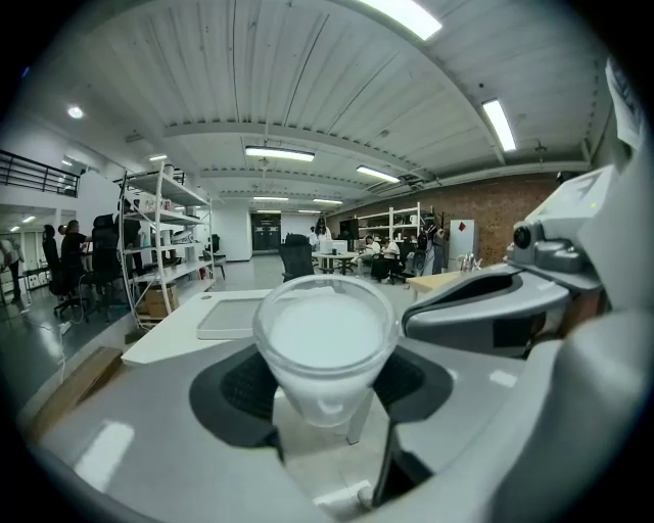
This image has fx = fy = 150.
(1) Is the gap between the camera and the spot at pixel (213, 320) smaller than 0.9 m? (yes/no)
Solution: yes
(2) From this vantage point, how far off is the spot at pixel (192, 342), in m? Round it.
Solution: roughly 0.3 m
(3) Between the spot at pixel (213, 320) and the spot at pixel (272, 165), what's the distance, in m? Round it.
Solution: roughly 3.8 m
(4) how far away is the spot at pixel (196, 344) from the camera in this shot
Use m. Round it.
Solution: roughly 0.3 m
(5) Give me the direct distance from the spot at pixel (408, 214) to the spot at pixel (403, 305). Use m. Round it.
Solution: roughly 2.8 m
